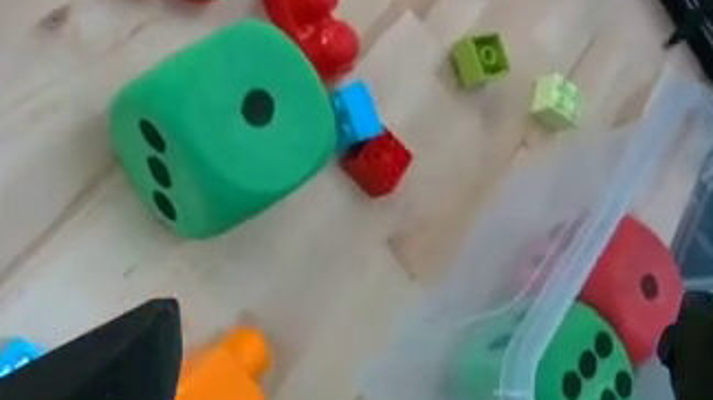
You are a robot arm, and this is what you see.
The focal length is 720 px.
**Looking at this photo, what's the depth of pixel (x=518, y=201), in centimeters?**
The estimated depth of pixel (x=518, y=201) from the camera is 52.1 cm.

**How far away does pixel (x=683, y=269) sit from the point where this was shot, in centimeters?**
Relative to the camera, pixel (x=683, y=269) sits at a depth of 49.9 cm.

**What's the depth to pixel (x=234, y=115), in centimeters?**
Measured from the camera, pixel (x=234, y=115) is 31.0 cm away.

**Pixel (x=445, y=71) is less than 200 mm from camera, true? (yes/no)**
No

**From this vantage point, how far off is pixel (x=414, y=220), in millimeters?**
The camera is separated from pixel (x=414, y=220) by 460 mm.

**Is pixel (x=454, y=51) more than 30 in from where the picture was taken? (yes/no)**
No

